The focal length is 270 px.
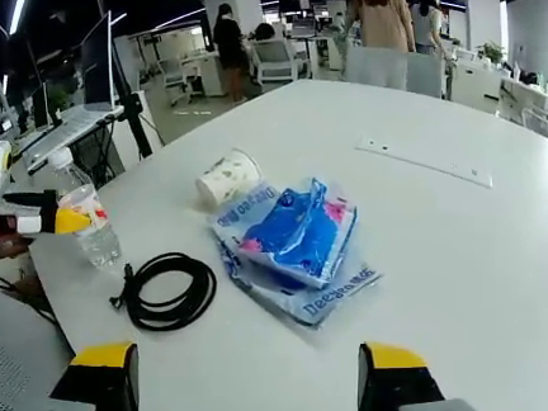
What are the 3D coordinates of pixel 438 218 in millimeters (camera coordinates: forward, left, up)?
(331, -236, -14)

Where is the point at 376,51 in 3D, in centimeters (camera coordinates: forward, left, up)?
(96.9, -46.2, 67.4)

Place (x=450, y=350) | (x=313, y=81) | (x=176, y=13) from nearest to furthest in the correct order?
1. (x=450, y=350)
2. (x=313, y=81)
3. (x=176, y=13)

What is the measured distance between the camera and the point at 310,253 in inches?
10.88

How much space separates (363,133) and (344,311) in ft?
1.441

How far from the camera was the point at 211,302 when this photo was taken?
26.4 cm

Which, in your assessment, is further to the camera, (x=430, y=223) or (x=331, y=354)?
(x=430, y=223)

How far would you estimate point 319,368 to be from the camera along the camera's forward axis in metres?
0.199

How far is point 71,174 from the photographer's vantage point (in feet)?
0.814

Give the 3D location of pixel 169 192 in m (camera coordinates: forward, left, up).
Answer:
(0.456, 0.187, 0.026)

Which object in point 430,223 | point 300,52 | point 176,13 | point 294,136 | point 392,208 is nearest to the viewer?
point 430,223

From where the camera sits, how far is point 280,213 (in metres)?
0.338

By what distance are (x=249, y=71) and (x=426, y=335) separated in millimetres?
3773

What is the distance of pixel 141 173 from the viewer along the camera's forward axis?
1.774 feet

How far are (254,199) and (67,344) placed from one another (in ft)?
1.028

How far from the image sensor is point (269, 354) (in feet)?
0.701

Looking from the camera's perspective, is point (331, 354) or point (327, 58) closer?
point (331, 354)

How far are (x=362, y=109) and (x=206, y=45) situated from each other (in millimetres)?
4764

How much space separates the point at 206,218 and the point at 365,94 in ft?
2.463

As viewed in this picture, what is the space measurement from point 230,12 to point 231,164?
3.804 meters

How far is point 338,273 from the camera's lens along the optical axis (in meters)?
0.270

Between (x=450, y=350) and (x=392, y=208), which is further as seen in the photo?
(x=392, y=208)

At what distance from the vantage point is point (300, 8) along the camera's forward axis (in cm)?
284.2
